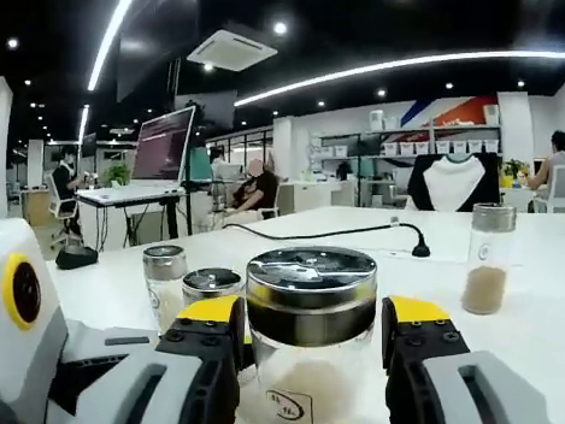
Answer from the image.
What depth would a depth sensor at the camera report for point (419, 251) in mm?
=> about 415 millimetres
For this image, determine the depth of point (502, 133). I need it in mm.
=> about 3055 millimetres
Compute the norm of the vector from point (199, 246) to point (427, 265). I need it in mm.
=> about 472 millimetres
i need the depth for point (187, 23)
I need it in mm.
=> about 499 millimetres
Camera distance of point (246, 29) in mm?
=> about 2437 millimetres
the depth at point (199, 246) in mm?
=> about 564 millimetres
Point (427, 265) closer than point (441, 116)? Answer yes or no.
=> yes
